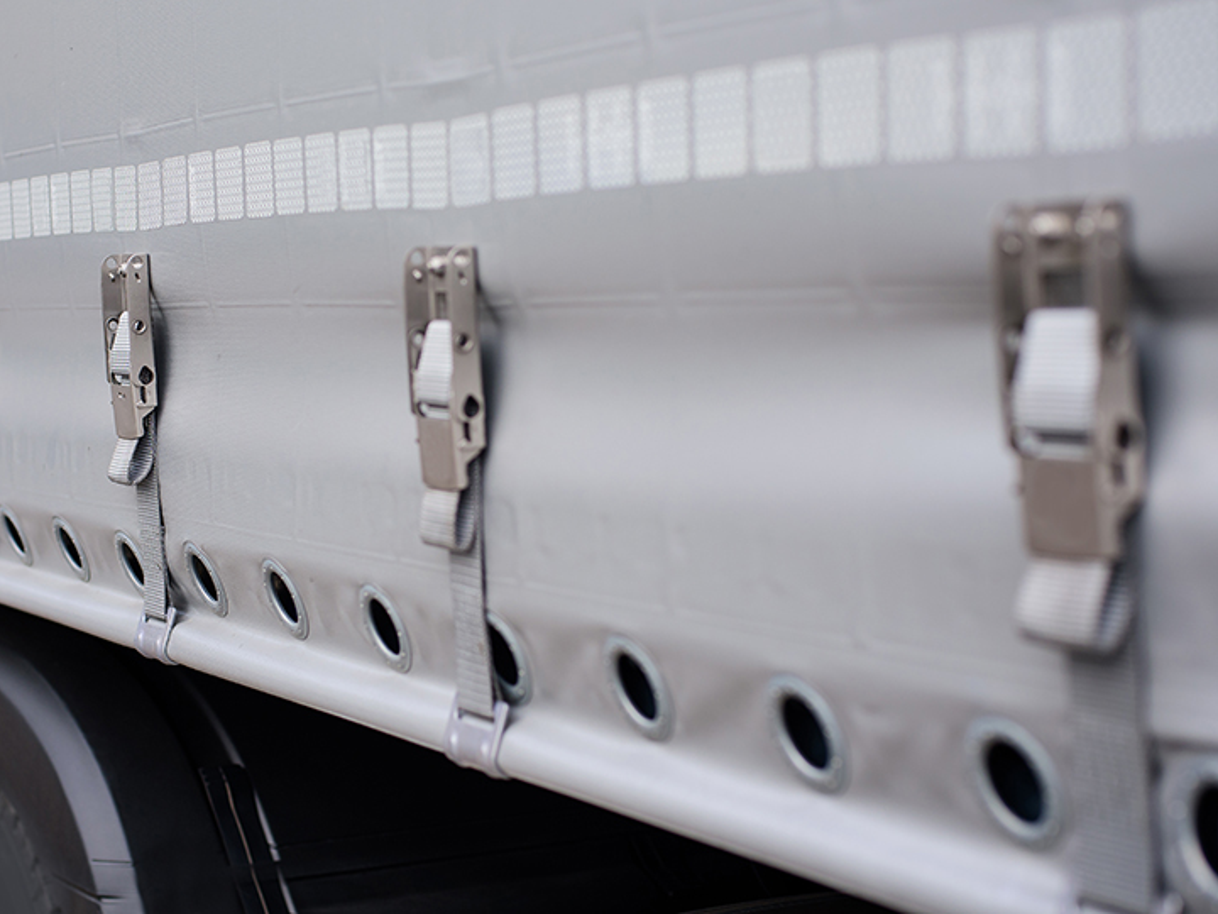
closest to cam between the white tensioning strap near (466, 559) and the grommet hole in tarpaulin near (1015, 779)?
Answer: grommet hole in tarpaulin
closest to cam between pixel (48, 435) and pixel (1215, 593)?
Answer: pixel (1215, 593)
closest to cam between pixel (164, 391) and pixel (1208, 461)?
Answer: pixel (1208, 461)
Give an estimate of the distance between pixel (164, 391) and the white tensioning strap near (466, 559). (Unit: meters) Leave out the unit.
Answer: 0.304
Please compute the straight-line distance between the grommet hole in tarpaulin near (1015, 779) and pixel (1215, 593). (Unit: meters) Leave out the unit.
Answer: 0.147
